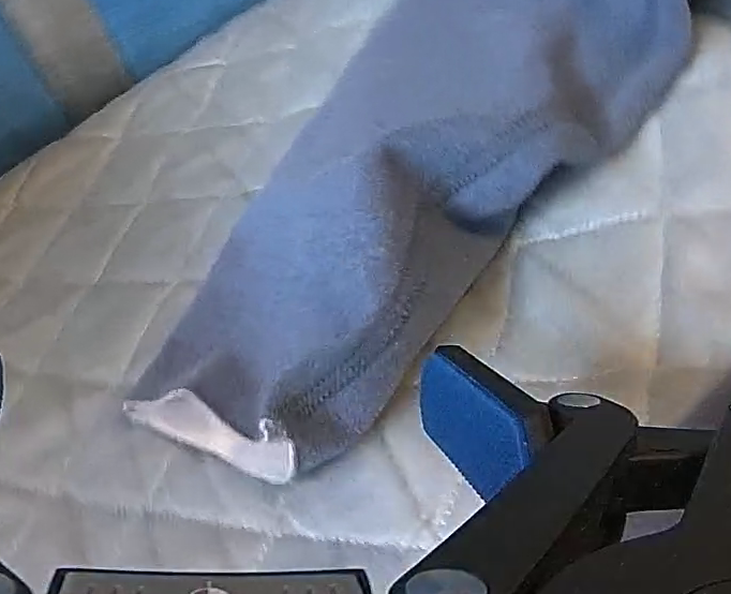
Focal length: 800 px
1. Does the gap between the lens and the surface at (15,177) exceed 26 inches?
Nope.
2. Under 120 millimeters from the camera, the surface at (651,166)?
Nope.
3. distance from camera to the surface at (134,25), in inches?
About 14.6 inches.
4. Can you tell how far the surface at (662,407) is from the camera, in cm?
About 16.9 centimeters.
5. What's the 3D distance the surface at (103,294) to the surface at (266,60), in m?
About 0.137 meters.
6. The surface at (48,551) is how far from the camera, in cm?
About 21.4 centimeters.
